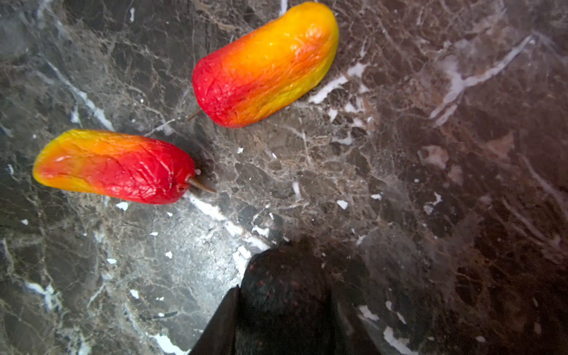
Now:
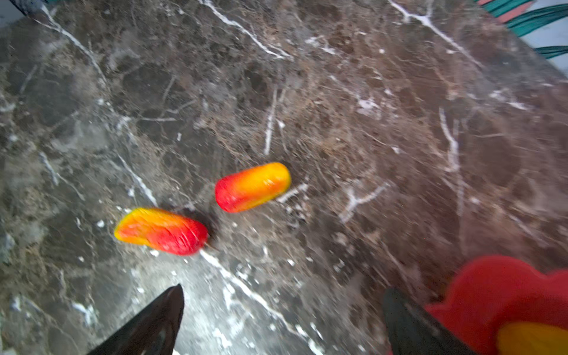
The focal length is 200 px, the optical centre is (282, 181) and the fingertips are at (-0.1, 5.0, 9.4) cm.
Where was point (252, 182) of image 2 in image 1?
[261, 49]
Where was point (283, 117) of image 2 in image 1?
out of view
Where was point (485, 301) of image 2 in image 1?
out of view
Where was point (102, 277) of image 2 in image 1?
[56, 246]
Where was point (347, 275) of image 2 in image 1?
[450, 220]
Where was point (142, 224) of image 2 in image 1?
[74, 155]
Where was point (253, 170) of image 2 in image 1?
[263, 29]
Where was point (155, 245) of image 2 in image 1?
[97, 187]
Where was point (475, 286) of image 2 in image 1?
out of view
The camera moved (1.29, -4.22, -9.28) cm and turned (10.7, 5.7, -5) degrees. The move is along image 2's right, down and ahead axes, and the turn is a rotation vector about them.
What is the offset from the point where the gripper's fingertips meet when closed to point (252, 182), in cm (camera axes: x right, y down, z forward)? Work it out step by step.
Match in image 1: (261, 49)
Lens distortion: small
Corrected for the turn = (261, 49) rotated by (-10.7, -5.7, 5) degrees = (253, 94)
Parallax in y = 94 - 182 = -88 px
Pixels from centre = 94 - 181 = -87 px
Depth = (focal length * move down - pixels from centre * move ahead) / parallax = (200 * (-4.22) - (-87) * (-9.28)) / (-88) = (-844 - 807.36) / (-88) = -1651.36 / (-88) = 18.8 cm
Right of the camera = (x - centre x) * depth / focal length = (252 - 282) * 18.8 / 200 = -2.8 cm
Down from the camera = (y - centre y) * depth / focal length = (182 - 181) * 18.8 / 200 = 0.1 cm
Offset = (right, down, depth) - fingertips = (-2.8, 0.1, 18.8) - (-0.1, 5.0, 9.4) = (-2.7, -4.9, 9.4) cm
If I closed now, would that point be between the fingertips? no
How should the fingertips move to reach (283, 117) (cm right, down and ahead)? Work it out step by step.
Match in image 1: out of view, so can't triangulate
Depth: about 25.0 cm
Right of the camera: about 0.1 cm
Down from the camera: about -7.5 cm
Offset = (right, down, depth) - fingertips = (0.1, -7.5, 25.0) - (-0.1, 5.0, 9.4) = (0.2, -12.5, 15.6) cm
If I closed now, would that point be between the fingertips? no
